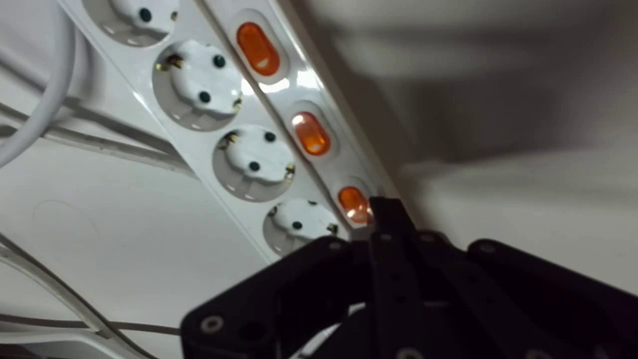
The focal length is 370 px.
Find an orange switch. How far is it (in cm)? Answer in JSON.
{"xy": [352, 200], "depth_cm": 17.4}
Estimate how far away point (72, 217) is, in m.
0.245
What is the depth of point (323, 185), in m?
0.175
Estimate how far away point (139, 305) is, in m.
0.281
